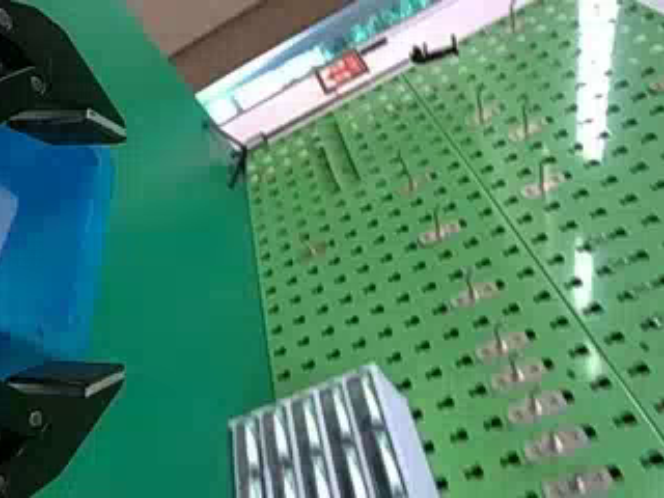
depth at pixel <137, 258> (cm)	59.4
distance camera to the blue bin at <94, 223> (cm)	37.2
pixel <337, 117> z-depth (cm)	121.6
pixel <625, 71> depth (from camera) (cm)	89.5
pixel <569, 391>-pixel <588, 100> closer to camera	pixel <569, 391>
pixel <320, 204>/pixel <235, 310> farther from lens	pixel <320, 204>
measured distance the blue bin at <94, 223> to pixel <137, 258> (cm)	23.2
